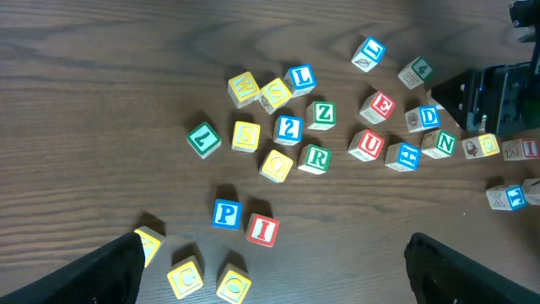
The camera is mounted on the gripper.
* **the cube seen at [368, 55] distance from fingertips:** 14.0in
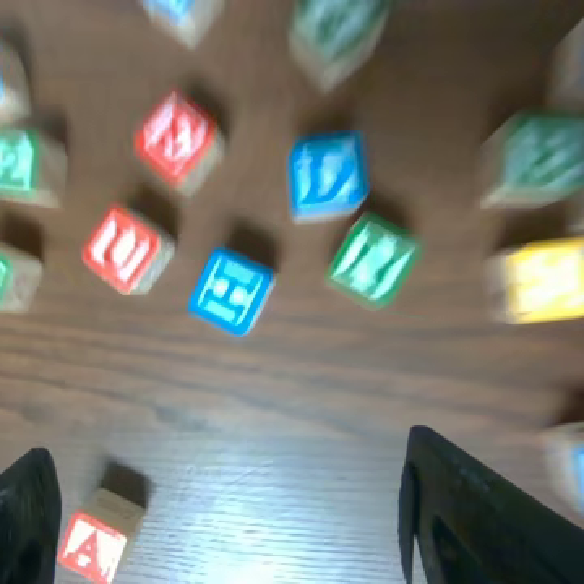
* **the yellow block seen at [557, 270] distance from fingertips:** 7.5in
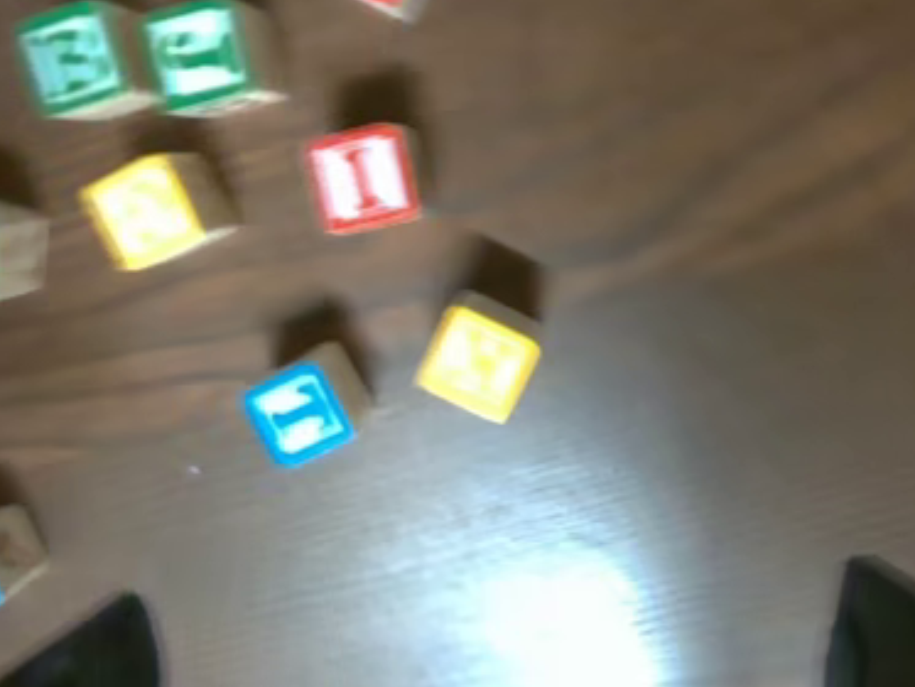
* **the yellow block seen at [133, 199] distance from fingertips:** 8.6in
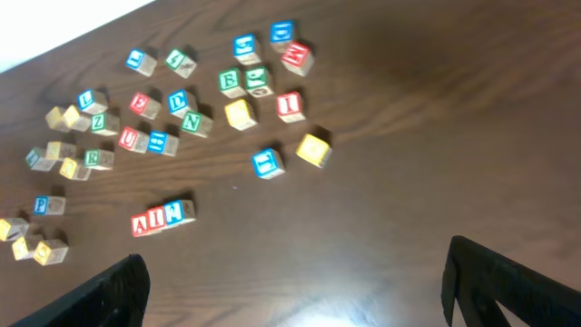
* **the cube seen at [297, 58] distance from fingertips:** 13.8in
